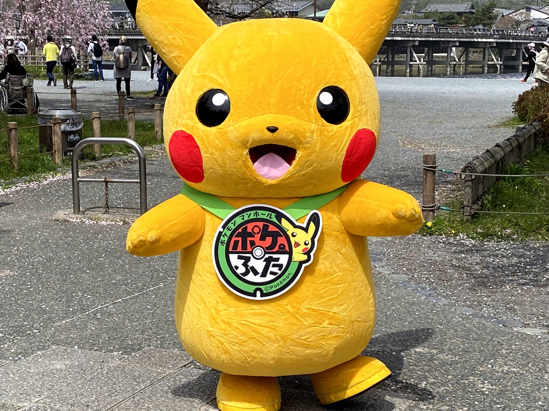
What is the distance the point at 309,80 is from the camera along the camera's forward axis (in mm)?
4512

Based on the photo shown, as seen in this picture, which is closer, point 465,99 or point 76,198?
point 76,198

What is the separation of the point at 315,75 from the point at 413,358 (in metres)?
2.39

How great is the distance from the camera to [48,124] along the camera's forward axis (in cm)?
1540

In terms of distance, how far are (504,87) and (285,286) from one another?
113ft

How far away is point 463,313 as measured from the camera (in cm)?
729

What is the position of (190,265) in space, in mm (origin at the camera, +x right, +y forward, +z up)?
(-462, 4846, -334)

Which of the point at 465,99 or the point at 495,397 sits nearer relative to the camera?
the point at 495,397

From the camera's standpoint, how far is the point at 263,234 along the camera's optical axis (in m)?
4.59

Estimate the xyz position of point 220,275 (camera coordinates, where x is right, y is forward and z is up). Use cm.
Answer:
(-28, 461, -37)

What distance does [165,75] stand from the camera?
27.1 m

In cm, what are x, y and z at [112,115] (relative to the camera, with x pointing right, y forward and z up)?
(-396, 2150, 220)

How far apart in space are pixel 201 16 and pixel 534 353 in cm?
329

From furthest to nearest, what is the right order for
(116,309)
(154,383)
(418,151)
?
(418,151) → (116,309) → (154,383)

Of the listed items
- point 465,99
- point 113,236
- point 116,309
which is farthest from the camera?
point 465,99

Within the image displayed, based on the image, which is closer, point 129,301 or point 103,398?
point 103,398

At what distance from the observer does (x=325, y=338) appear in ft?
15.1

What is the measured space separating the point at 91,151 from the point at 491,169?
7.49 m

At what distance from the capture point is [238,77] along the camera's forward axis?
4501mm

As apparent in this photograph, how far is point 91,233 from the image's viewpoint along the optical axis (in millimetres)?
10038

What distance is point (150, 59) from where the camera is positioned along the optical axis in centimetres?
4051

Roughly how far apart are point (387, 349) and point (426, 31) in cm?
7111

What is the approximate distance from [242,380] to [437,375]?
148 cm
